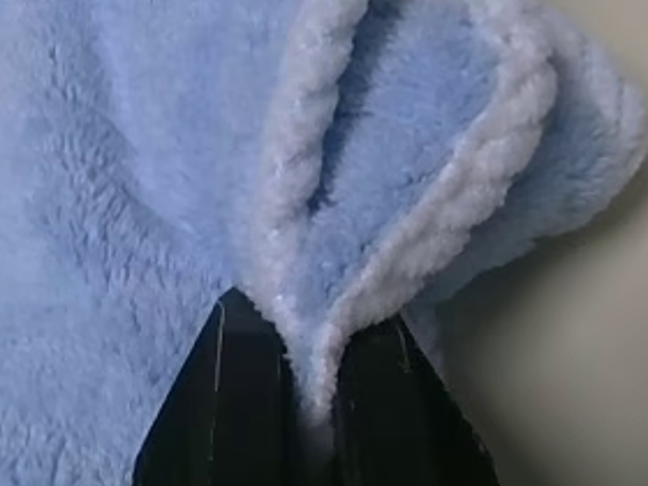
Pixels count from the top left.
Looking at this photo, what's the depth of the surface at 42,146? Round it.

Roughly 15cm from the viewpoint.

distance from camera to the towel located at 31,202? Round it.

The camera is 15cm from the towel located at 31,202.

Which is the closer of the two, the surface at 366,355 or the surface at 12,447?

The surface at 366,355, I think.

How long would a straight line from the towel located at 31,202 to the surface at 524,299 be? Round it.

Around 8cm, point to point.

For the surface at 355,322 and the surface at 526,258, whose distance to the camera is larger?

The surface at 526,258 is further away.

Could you check if the surface at 422,440 is closer to the camera than 6.9cm?

no

What's the distance from my viewpoint to the surface at 524,299? Round it.

15cm from the camera.

